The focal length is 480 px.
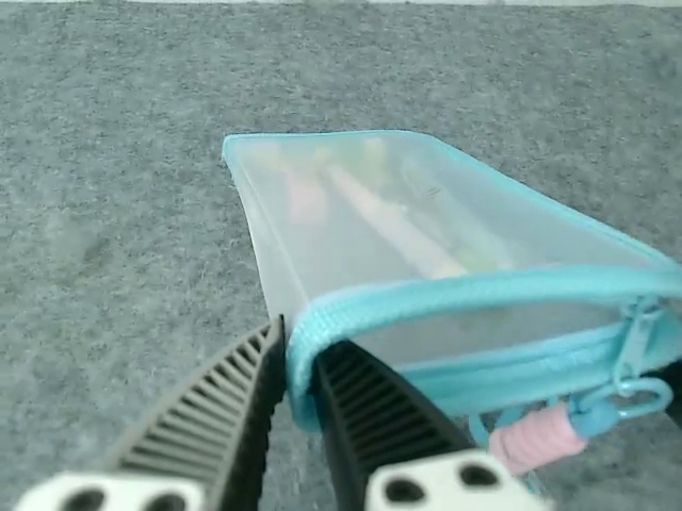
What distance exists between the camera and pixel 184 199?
0.770 feet

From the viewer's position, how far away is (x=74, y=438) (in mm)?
189

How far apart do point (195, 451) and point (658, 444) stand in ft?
0.73

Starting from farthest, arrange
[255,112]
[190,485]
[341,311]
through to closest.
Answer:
[255,112], [341,311], [190,485]

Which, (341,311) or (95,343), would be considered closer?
(341,311)

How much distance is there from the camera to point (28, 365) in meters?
0.20

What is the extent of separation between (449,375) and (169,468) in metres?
0.08

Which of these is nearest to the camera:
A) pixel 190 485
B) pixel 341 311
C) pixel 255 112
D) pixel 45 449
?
pixel 190 485

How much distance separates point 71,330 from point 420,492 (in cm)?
18.2

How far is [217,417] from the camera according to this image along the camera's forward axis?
88 millimetres

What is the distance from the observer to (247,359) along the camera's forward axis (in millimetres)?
106

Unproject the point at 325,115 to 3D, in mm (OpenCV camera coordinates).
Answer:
(-4, -77, 271)

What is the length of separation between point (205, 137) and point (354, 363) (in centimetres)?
18.5

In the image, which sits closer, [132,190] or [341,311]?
[341,311]

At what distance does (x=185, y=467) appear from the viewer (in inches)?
3.04

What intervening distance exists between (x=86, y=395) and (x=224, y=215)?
0.10 meters

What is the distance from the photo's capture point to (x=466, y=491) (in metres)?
0.07

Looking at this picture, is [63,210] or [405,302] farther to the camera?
[63,210]

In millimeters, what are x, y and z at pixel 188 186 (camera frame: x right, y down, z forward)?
(-71, -32, 238)

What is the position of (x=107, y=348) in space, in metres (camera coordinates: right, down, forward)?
(-0.093, 0.040, 0.202)

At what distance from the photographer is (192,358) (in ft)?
0.67

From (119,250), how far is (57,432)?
78 mm

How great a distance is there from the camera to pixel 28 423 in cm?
19.1
